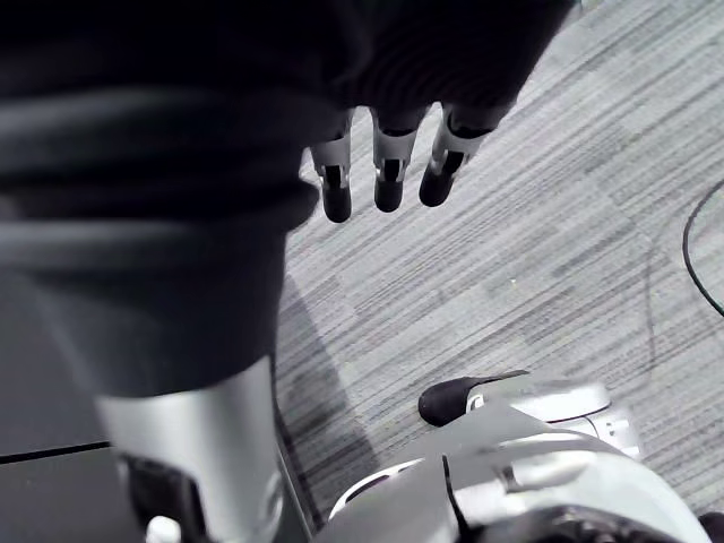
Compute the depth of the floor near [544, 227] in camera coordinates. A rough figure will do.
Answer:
62 cm
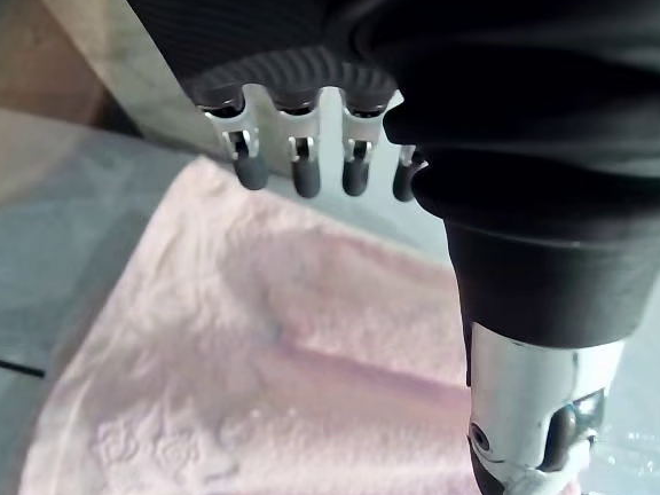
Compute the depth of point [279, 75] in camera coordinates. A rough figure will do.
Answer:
8 cm
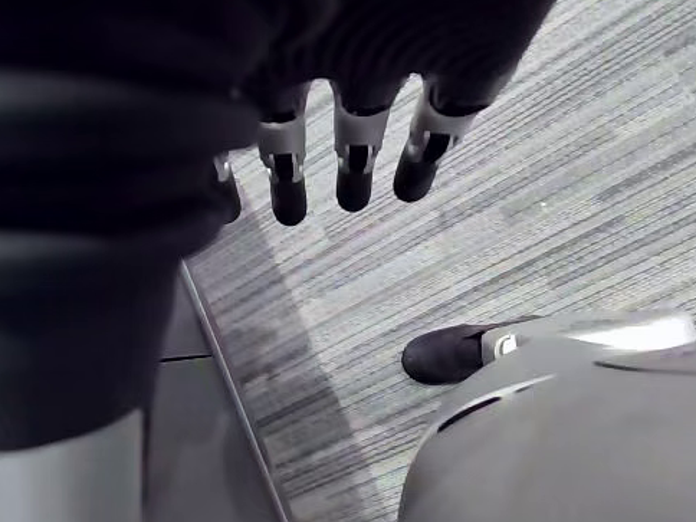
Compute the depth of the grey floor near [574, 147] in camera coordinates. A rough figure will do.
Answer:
63 cm
